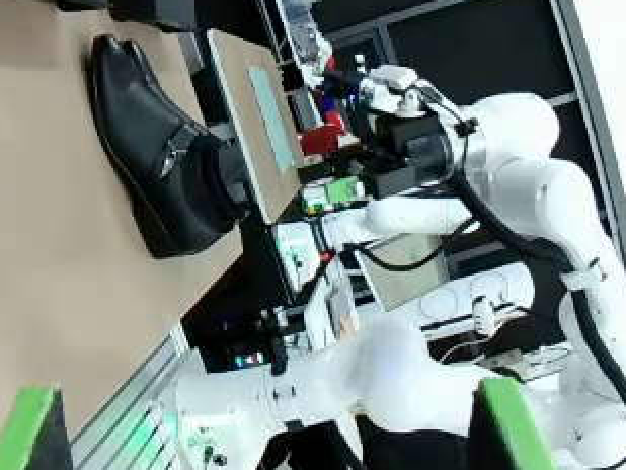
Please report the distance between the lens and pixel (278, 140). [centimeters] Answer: 262 centimeters
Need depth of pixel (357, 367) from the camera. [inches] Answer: 41 inches
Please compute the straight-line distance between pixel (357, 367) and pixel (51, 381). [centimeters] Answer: 57 centimeters
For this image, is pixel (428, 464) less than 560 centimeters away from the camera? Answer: yes
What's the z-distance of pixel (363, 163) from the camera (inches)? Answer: 35 inches
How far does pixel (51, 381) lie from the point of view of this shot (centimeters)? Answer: 54 centimeters
